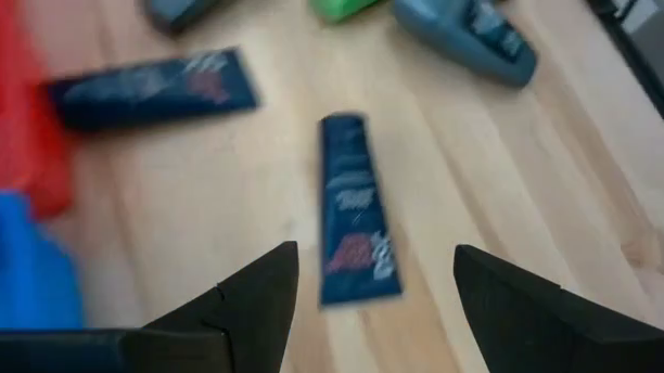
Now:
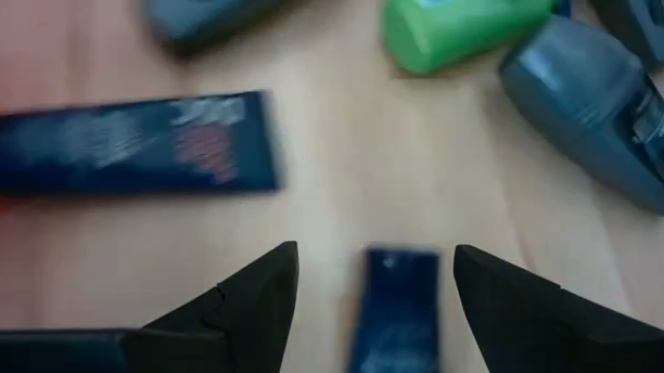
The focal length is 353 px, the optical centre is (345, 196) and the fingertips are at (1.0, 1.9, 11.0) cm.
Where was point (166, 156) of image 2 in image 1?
[182, 91]
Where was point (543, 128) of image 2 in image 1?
[425, 40]
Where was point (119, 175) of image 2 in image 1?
[156, 104]
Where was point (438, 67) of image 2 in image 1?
[350, 14]
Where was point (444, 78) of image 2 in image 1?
[357, 23]
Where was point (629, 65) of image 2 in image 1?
out of view
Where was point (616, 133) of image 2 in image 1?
[464, 30]
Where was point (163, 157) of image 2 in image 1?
[180, 92]
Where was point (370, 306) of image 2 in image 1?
[327, 159]
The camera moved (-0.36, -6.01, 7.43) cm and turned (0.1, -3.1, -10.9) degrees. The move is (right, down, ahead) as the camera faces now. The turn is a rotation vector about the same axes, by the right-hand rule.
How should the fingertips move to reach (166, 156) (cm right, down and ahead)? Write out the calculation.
Same point in image 1: (182, 91)
Lens distortion: small
With the camera's turn undone = (182, 91) rotated by (-0.1, 3.1, 10.9) degrees = (227, 67)
Shift in y = 67 - 156 = -89 px
Pixels from centre = 67 - 196 = -129 px
Depth = (focal length · move down - pixels from centre · move ahead) / shift = (353 · (-6.01) - (-129) · 7.43) / (-89) = (-2121.53 - (-958.47)) / (-89) = -1163.06 / (-89) = 13.1 cm
Right of the camera = (x - centre x) · depth / focal length = (166 - 345) · 13.1 / 353 = -6.6 cm
Down from the camera = (y - centre y) · depth / focal length = (156 - 196) · 13.1 / 353 = -1.5 cm
Offset = (right, down, depth) - fingertips = (-6.6, -1.5, 13.1) - (1.0, 1.9, 11.0) = (-7.6, -3.4, 2.1) cm
If I closed now, would that point be between the fingertips? no
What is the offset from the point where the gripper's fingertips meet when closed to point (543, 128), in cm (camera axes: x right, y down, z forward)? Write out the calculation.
Same point in image 1: (425, 40)
Lens distortion: small
With the camera's turn undone = (425, 40) rotated by (-0.1, 3.1, 10.9) degrees = (474, 58)
Shift in y = 58 - 128 = -70 px
Pixels from centre = 58 - 196 = -138 px
Depth = (focal length · move down - pixels from centre · move ahead) / shift = (353 · (-6.01) - (-138) · 7.43) / (-70) = (-2121.53 - (-1025.34)) / (-70) = -1096.19 / (-70) = 15.7 cm
Right of the camera = (x - centre x) · depth / focal length = (543 - 345) · 15.7 / 353 = 8.8 cm
Down from the camera = (y - centre y) · depth / focal length = (128 - 196) · 15.7 / 353 = -3.0 cm
Offset = (right, down, depth) - fingertips = (8.8, -3.0, 15.7) - (1.0, 1.9, 11.0) = (7.8, -4.9, 4.7) cm
If I closed now, would that point be between the fingertips? no
